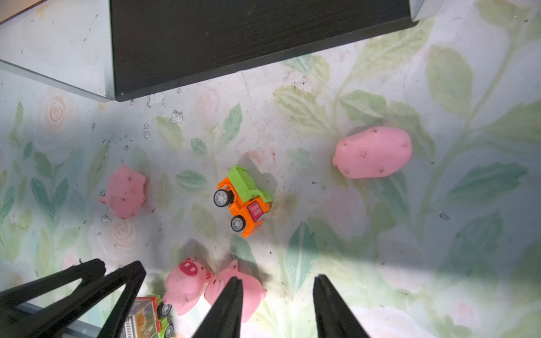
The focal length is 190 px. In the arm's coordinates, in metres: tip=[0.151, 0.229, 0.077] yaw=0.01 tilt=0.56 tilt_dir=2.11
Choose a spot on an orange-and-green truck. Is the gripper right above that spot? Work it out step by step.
Orange-and-green truck: pixel (248, 201)
Where the gripper would land: (297, 239)
Gap right in the image ~ -0.034 m
Gap up in the image ~ 0.031 m
Image right, in the arm's axes = (cos(yaw), sin(yaw)) = (cos(0.01), sin(0.01)) = (1.000, 0.010)
Image up, in the arm's axes = (-sin(yaw), cos(yaw)) = (-0.010, 1.000)
Move = gap right * image right + gap up * image up = -0.034 * (1.000, 0.010) + 0.031 * (-0.010, 1.000) = (-0.034, 0.031) m
Goal = tip + move = (0.151, 0.229) + (-0.034, 0.031) = (0.117, 0.260) m
Distance to move = sqrt((-0.034)**2 + 0.031**2) = 0.046 m
Lined up (within 0.02 m)? 0.046 >= 0.02, so no
